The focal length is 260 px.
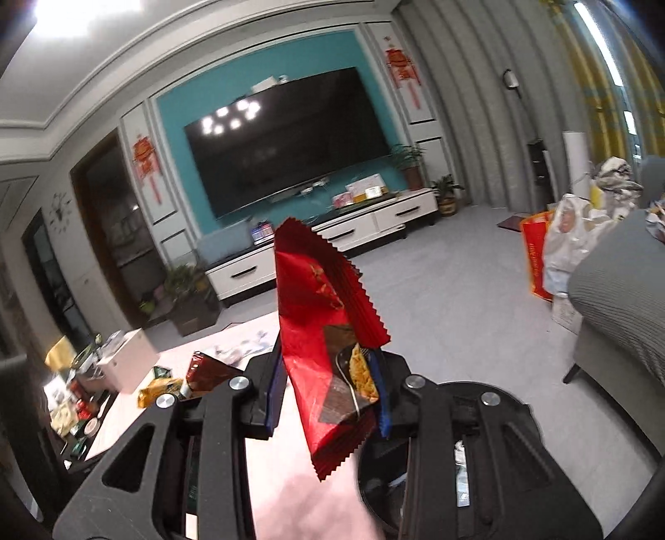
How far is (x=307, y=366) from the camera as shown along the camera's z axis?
8.3cm

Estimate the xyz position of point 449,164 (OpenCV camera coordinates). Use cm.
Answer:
(121.4, -107.0, 224.3)

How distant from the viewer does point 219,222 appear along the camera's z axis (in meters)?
2.11

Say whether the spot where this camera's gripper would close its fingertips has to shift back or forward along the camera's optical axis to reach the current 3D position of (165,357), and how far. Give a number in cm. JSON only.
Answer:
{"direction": "forward", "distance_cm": 52.4}

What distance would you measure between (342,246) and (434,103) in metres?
1.77

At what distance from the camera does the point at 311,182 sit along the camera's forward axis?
6.941 feet

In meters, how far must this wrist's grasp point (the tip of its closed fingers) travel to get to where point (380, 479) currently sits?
0.30

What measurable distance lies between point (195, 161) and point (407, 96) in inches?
81.57

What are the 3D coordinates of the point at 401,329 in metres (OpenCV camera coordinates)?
(0.318, 0.264, 1.088)

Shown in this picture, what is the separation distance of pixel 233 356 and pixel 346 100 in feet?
7.22

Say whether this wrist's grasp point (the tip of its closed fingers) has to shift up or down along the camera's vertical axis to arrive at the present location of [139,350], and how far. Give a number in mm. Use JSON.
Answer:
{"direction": "down", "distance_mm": 208}

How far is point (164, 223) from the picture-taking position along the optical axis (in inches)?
79.19

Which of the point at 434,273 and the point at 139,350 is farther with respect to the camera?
the point at 434,273

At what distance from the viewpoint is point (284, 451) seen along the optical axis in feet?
0.94

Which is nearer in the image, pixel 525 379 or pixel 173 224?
pixel 525 379

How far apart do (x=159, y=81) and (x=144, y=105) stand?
291 mm

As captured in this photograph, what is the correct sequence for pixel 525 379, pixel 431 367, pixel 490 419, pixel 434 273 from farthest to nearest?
pixel 434 273 > pixel 431 367 > pixel 525 379 > pixel 490 419

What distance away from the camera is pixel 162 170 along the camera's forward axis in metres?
1.86

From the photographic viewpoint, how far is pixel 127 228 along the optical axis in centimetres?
232.9

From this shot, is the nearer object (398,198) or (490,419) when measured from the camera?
(490,419)

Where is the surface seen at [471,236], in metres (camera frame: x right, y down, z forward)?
(1.044, -0.242, 1.663)

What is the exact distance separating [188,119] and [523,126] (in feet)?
9.13

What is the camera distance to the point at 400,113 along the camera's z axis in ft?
6.67

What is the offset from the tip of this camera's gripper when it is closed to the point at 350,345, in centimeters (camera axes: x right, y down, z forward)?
(0.6, -1.0, -4.1)

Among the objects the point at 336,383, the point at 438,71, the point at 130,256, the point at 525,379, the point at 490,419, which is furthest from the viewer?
the point at 130,256

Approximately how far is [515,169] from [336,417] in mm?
2288

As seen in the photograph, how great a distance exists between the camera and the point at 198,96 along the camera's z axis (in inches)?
67.62
